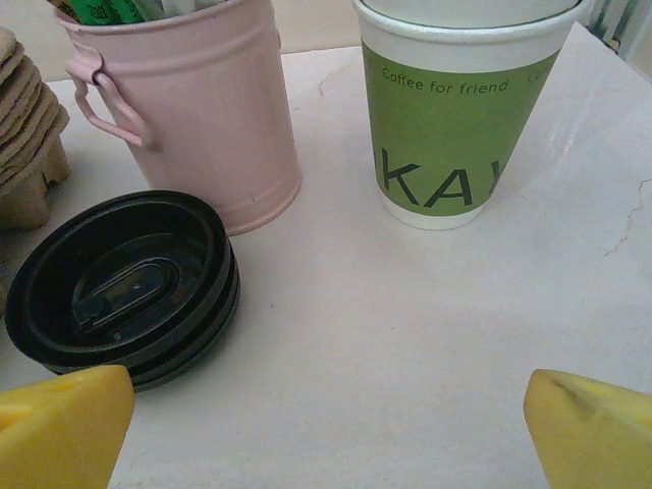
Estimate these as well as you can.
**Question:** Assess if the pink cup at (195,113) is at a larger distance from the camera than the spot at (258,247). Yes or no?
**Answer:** no

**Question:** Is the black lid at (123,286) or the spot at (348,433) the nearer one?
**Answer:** spot at (348,433)

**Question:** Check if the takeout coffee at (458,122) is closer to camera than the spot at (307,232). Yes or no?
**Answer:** yes

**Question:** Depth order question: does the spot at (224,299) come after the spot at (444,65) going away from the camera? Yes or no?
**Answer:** yes

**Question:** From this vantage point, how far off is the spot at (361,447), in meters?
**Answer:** 0.15

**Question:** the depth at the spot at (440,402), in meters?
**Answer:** 0.16

